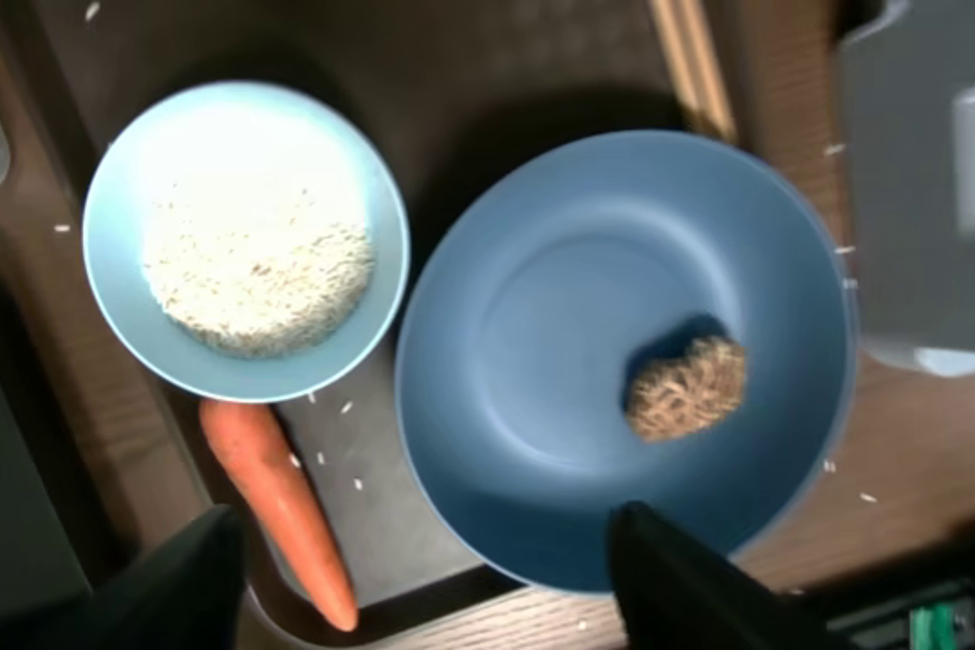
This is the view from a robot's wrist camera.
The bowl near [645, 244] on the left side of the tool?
No
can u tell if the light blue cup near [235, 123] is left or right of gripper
My answer: left.
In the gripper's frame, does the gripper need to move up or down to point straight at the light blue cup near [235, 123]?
It's up.
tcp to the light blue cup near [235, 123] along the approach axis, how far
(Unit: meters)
Around 0.164 m forward.
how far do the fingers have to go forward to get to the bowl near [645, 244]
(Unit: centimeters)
19.8 cm from the fingertips.
